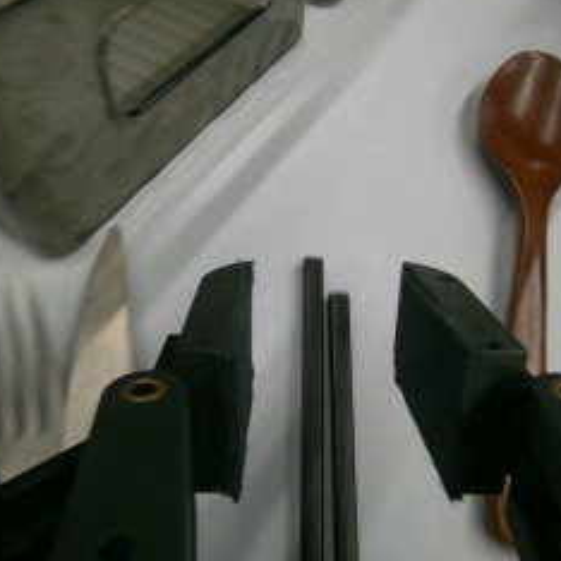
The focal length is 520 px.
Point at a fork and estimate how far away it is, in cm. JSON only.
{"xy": [13, 368], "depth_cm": 14.5}
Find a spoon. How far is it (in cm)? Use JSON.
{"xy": [533, 116], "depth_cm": 18.8}
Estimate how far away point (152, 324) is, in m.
0.15
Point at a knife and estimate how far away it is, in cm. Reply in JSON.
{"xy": [101, 351], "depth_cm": 14.3}
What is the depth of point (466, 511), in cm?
13.3
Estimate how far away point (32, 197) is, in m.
0.14
